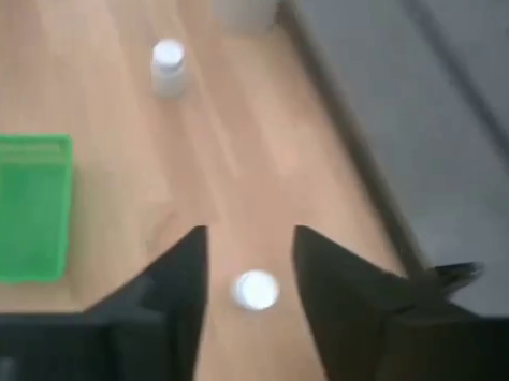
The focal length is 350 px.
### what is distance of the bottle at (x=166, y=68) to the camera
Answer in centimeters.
41 centimeters from the camera.

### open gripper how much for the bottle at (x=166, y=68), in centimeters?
I'd say 4 centimeters.

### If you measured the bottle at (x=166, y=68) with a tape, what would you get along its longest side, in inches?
Around 3 inches, longest side.

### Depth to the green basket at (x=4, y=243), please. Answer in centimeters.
The green basket at (x=4, y=243) sits about 39 centimeters away.

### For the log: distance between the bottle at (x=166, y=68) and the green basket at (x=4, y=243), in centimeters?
I get 27 centimeters.

